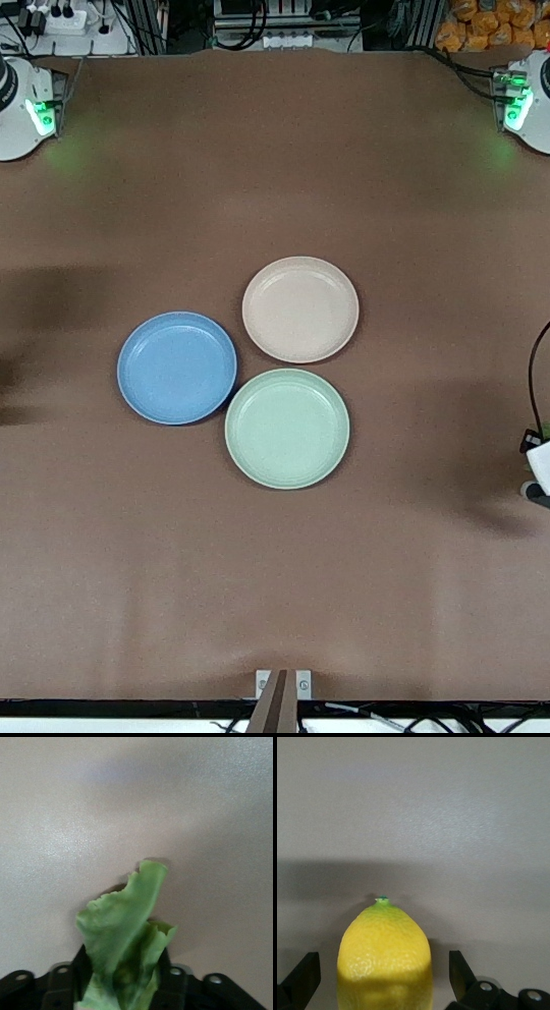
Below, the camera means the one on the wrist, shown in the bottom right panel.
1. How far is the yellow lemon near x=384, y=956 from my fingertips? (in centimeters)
The gap is 5.0 cm.
